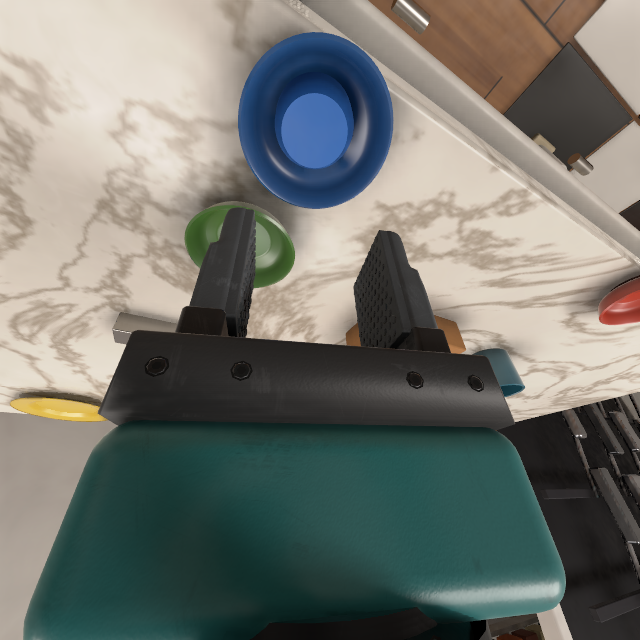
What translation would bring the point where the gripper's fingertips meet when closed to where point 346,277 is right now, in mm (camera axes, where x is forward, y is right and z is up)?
(202, 36, 20)

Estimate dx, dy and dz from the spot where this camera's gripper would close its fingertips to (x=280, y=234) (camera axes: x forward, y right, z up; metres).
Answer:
(0.133, -0.034, 0.051)

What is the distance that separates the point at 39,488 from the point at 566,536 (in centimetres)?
250.0

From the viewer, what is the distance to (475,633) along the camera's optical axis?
2.37 inches

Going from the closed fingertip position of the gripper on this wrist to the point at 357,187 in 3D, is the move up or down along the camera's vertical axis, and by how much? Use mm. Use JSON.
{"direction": "up", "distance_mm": 70}

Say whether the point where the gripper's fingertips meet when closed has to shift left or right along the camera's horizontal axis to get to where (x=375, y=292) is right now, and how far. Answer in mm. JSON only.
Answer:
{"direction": "right", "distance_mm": 27}

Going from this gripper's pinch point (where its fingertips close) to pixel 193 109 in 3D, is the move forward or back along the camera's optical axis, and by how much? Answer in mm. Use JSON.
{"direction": "forward", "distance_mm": 59}

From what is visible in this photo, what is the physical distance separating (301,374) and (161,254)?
29.3 cm

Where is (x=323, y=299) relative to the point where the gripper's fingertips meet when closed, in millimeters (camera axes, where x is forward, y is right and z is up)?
(236, 9, -4)

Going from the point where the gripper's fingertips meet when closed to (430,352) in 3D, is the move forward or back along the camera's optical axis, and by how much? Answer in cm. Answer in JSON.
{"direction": "back", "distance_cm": 5.1}

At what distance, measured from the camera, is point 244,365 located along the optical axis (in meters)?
0.063

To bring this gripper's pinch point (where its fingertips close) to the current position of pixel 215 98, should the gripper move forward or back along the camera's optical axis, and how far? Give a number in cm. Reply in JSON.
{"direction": "forward", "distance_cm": 5.5}

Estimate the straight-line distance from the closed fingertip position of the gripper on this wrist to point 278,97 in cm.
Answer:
12.4

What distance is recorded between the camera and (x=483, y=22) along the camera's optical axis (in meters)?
0.786

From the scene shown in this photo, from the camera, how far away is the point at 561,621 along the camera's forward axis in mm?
798

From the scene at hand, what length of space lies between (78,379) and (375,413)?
2.340 ft

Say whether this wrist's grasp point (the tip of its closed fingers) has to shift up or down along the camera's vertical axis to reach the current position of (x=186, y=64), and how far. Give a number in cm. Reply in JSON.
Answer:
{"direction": "up", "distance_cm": 12.7}

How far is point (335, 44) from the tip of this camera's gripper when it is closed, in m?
0.115

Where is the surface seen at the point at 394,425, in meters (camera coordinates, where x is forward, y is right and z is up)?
(0.065, 0.018, -0.025)

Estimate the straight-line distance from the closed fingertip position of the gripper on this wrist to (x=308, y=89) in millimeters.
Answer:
108
